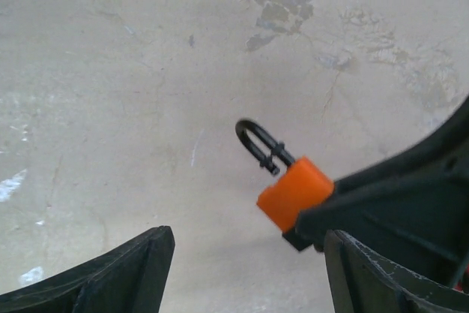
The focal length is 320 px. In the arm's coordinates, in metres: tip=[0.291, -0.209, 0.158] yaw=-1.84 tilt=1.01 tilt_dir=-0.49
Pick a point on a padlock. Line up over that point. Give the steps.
Padlock: pixel (300, 191)
Spot straight below the gripper: (199, 231)
Offset right in the image ~ 0.037 m
Offset up in the image ~ 0.025 m
Image right, in the arm's axes = (cos(yaw), sin(yaw)) = (cos(-1.84), sin(-1.84)) = (-0.266, -0.964)
Image up, in the arm's axes = (-sin(yaw), cos(yaw)) = (0.964, -0.266)
Move = offset right * image right + offset up * image up = 0.037 * (-0.266, -0.964) + 0.025 * (0.964, -0.266) = (0.014, -0.042) m
New position = tip + move = (0.291, -0.209) + (0.014, -0.042) = (0.305, -0.251) m
Length of the move = sqrt(0.014**2 + (-0.042)**2) = 0.044 m
Lined up before the move (within 0.02 m)? 0.044 >= 0.02, so no
